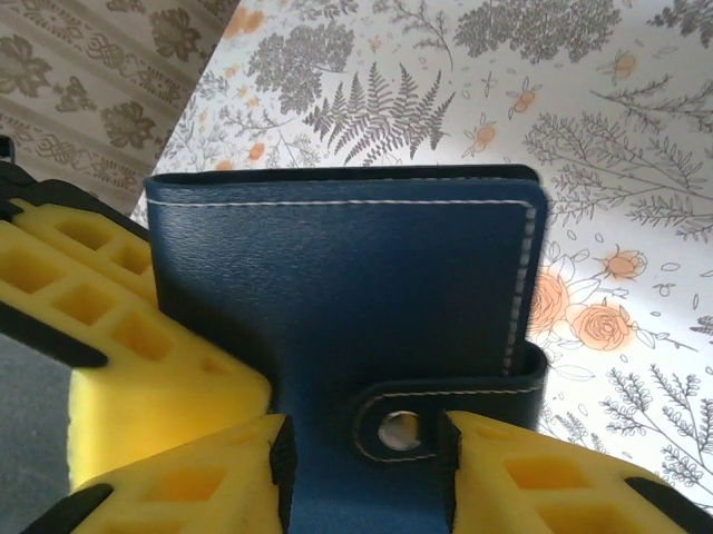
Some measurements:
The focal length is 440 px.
I want to know how far the spot at <205, 317> is from the camera. Tell me briefly.
=> The camera sees the spot at <205, 317> at a depth of 8.7 centimetres.
I want to know how far the spot at <235, 343> is from the camera. Tell me briefly.
=> The camera sees the spot at <235, 343> at a depth of 8.9 centimetres.
I want to know how far the spot at <501, 425> is from the camera. Tell me briefly.
=> The camera sees the spot at <501, 425> at a depth of 8.0 centimetres.
I want to know how far the spot at <480, 22> is from the camera. Tell me briefly.
=> The camera sees the spot at <480, 22> at a depth of 34.6 centimetres.
I want to know how far the spot at <657, 131> is from the camera. Tell me briefly.
=> The camera sees the spot at <657, 131> at a depth of 25.8 centimetres.
I want to know how far the spot at <488, 315> is from the camera. Tell me briefly.
=> The camera sees the spot at <488, 315> at a depth of 8.3 centimetres.
Work out how far the spot at <205, 317> is from the spot at <480, 22>. Tell me briefly.
=> Going straight from the spot at <205, 317> to the spot at <480, 22> covers 35.5 centimetres.
